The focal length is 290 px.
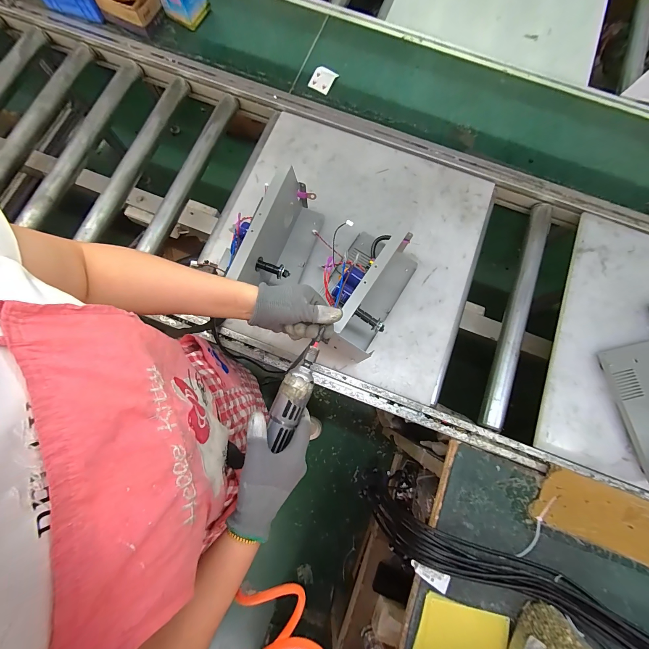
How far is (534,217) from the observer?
763mm

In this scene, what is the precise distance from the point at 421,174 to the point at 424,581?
2.965ft

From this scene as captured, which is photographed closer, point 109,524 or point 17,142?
point 109,524

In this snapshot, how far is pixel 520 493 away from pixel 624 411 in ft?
0.944

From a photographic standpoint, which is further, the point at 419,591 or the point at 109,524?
the point at 419,591

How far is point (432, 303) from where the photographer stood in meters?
0.671

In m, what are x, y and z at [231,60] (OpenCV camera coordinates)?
(-0.253, -0.718, 0.790)

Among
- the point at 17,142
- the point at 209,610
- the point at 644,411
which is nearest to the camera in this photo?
the point at 209,610

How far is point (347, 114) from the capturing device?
0.773 m

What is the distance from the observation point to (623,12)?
1.264 m

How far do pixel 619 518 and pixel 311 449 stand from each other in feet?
3.197

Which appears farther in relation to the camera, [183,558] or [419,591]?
[419,591]

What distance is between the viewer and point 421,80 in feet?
2.705

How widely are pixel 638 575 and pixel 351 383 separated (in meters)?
0.662

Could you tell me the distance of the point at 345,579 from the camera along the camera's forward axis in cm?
115.1

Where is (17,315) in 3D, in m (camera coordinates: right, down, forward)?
(-0.196, -0.006, 0.186)

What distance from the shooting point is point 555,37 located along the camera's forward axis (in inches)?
33.83

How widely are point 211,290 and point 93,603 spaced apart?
0.962 ft

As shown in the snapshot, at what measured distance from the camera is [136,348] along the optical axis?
25.8cm

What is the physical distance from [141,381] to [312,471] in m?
1.192

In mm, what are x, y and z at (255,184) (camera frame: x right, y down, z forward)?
(-174, -356, 737)

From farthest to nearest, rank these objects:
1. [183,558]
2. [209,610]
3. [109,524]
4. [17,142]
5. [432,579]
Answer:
[17,142] > [432,579] > [209,610] > [183,558] > [109,524]

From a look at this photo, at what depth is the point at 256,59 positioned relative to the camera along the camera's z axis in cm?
79.1
